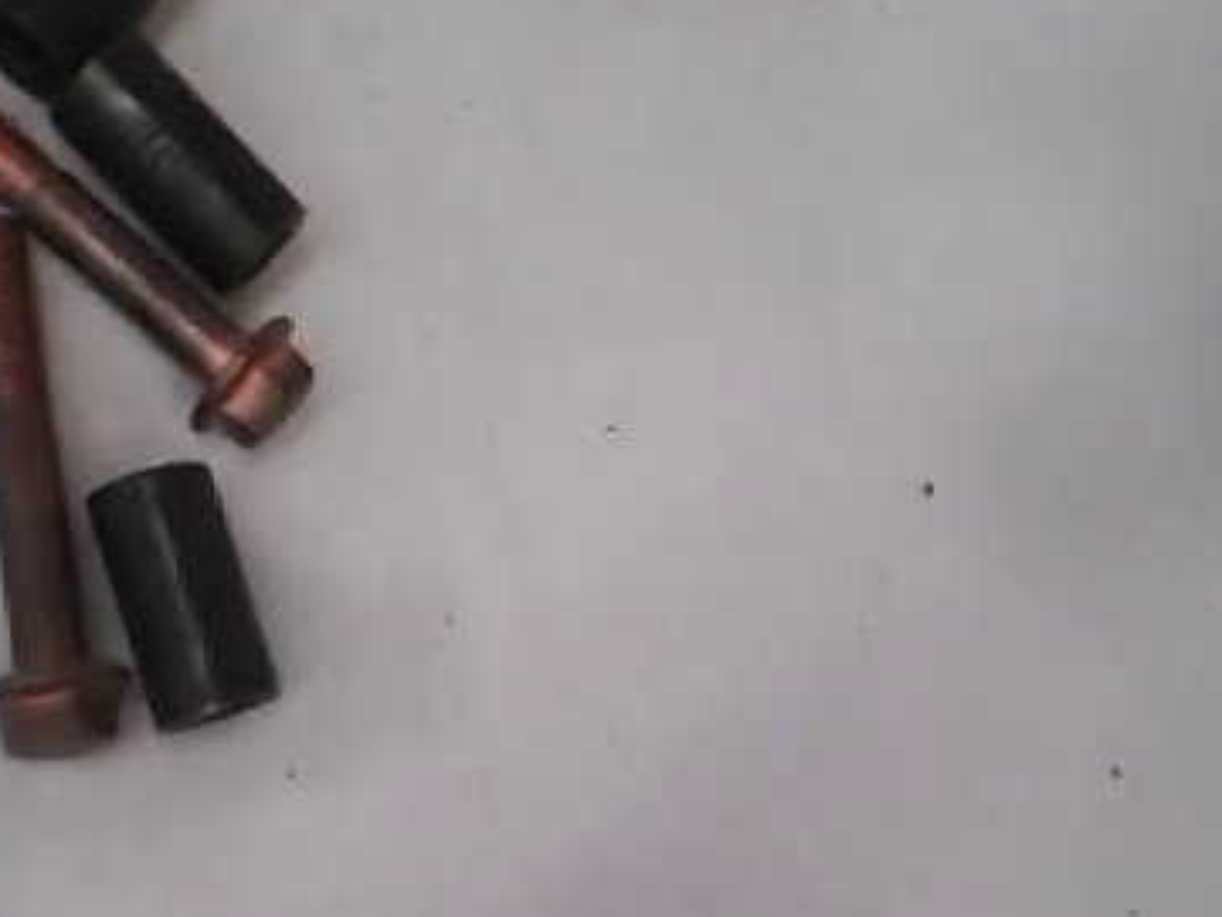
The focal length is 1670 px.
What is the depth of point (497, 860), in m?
0.245
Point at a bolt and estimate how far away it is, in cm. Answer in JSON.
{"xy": [56, 708], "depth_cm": 21.5}
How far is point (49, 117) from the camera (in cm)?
24.0
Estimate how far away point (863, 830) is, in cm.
26.4
